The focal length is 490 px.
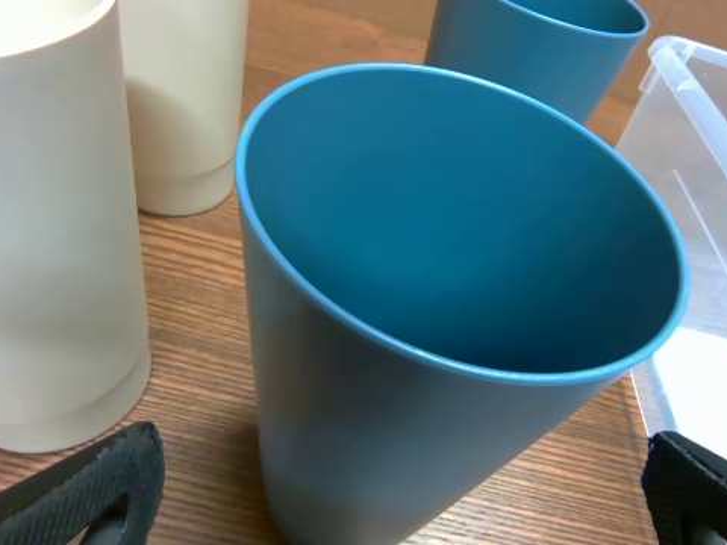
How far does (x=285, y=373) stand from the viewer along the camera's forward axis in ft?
0.317

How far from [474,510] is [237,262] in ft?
0.595

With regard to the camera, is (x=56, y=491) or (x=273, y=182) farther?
(x=273, y=182)

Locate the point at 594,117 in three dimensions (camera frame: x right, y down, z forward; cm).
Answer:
(25.0, -16.8, 51.1)

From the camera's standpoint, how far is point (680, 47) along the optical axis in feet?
0.960

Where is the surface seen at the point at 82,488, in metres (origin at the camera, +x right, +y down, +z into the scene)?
(-0.041, 0.032, 0.076)

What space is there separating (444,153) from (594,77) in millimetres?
98

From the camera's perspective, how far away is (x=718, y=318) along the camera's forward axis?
0.722 ft

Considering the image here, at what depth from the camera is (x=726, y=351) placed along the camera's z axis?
212mm

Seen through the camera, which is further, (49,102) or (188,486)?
(188,486)

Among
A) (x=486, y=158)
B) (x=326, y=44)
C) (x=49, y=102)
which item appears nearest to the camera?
(x=49, y=102)

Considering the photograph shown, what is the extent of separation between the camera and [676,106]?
0.262 m

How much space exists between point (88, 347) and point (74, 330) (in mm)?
11

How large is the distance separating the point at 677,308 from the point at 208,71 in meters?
0.230

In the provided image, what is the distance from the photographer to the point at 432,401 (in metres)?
0.076

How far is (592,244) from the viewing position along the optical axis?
12.0 cm

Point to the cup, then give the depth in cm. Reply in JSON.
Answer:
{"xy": [436, 288], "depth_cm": 16.5}

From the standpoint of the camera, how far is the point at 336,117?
121 mm
